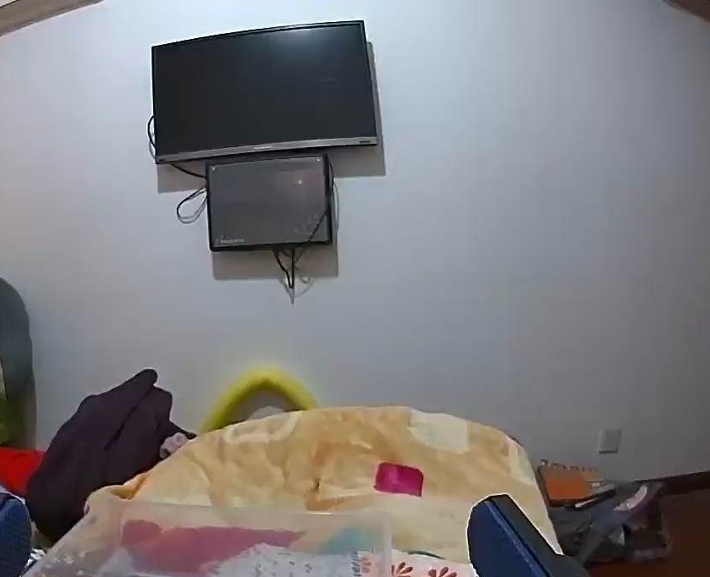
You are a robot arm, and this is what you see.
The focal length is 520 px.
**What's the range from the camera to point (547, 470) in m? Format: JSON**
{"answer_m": 1.64}

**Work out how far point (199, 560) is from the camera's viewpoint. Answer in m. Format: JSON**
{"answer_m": 0.40}

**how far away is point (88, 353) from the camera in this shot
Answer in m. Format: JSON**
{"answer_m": 1.72}

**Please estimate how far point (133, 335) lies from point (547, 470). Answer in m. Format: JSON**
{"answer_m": 1.53}

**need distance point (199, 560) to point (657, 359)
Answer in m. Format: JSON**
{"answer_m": 1.86}

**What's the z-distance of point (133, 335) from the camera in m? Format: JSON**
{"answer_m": 1.73}

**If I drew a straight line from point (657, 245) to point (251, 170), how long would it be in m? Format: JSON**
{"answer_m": 1.47}

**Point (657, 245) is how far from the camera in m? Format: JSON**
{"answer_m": 1.71}

